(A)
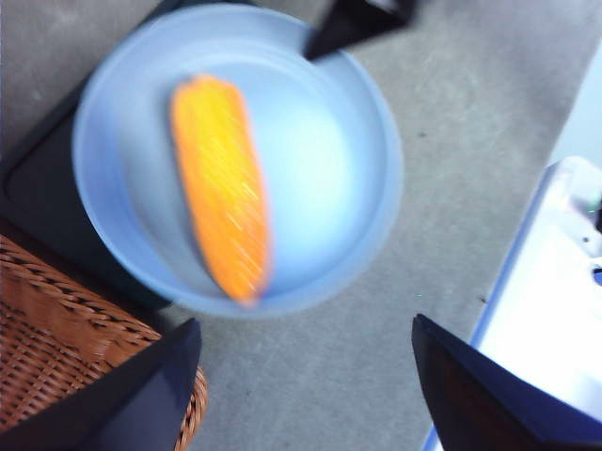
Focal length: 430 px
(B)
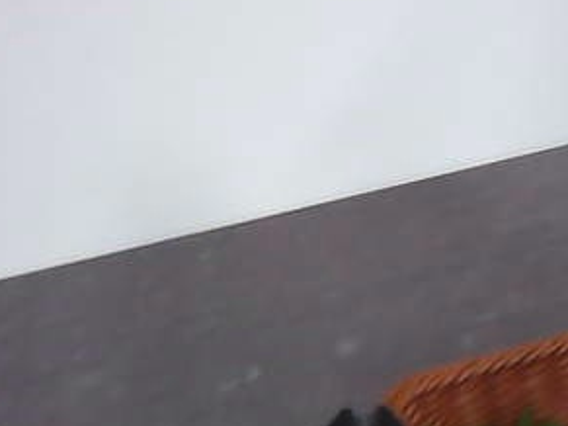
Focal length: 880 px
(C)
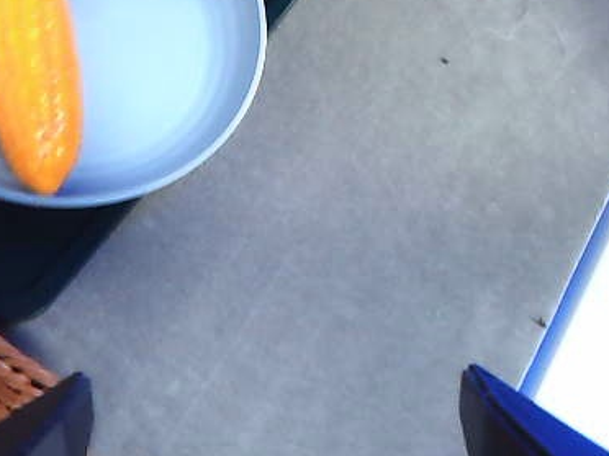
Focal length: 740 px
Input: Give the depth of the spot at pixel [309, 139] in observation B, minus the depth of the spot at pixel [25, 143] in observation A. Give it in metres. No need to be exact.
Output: 0.44
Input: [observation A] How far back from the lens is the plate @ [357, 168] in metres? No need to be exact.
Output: 0.32
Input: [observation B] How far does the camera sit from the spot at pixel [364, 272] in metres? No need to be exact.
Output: 0.69
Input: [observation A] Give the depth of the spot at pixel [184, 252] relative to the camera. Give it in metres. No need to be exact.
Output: 0.27
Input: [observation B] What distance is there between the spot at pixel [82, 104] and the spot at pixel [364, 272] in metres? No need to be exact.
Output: 0.26
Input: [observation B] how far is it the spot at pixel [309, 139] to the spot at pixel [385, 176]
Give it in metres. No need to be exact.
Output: 0.08
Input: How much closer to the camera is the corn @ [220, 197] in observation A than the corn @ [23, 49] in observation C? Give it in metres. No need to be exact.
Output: 0.10
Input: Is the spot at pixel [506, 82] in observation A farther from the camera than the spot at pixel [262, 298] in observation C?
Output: yes
